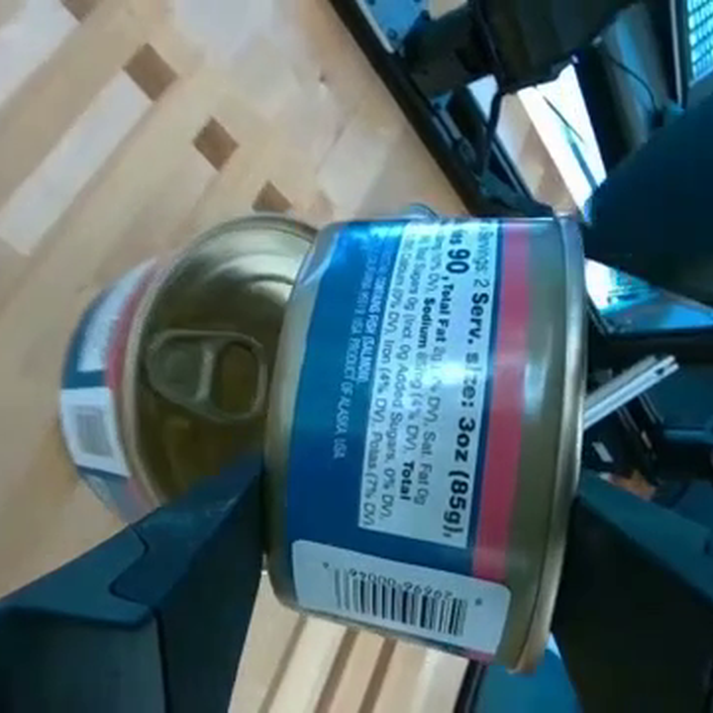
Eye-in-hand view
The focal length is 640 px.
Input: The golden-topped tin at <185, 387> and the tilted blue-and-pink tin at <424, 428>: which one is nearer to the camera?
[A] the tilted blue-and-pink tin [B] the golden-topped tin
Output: A
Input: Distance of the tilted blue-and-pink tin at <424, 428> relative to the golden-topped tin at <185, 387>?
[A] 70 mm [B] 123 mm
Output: A
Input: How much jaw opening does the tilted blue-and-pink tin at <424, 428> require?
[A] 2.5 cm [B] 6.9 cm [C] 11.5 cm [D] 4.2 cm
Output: D
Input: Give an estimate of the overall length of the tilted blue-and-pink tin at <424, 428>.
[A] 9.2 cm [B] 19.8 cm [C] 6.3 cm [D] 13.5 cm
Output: C
